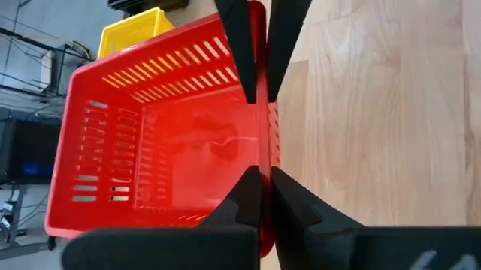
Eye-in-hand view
Prompt: From which side should air be blown at the top red perforated plastic basket at (166, 135) to move it toward the photo's middle, left or right?
Response: left

Prompt: Is there more horizontal room between the yellow basket at (131, 31) and the right edge of the photo than between it and the left edge?
Response: yes

